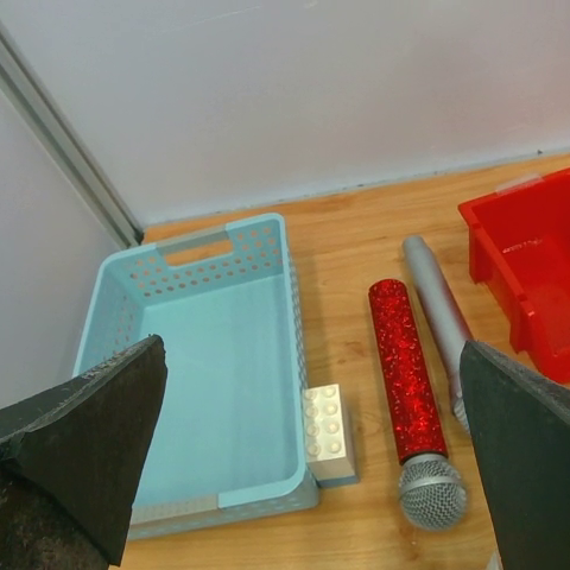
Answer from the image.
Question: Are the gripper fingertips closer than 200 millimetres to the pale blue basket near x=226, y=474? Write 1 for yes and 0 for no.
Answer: 0

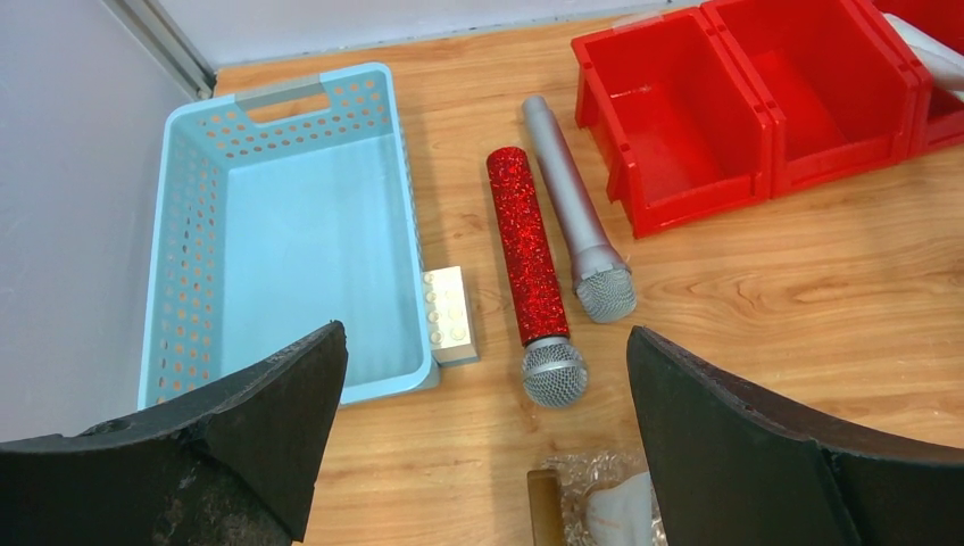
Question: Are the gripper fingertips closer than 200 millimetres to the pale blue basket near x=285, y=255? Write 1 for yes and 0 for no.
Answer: 0

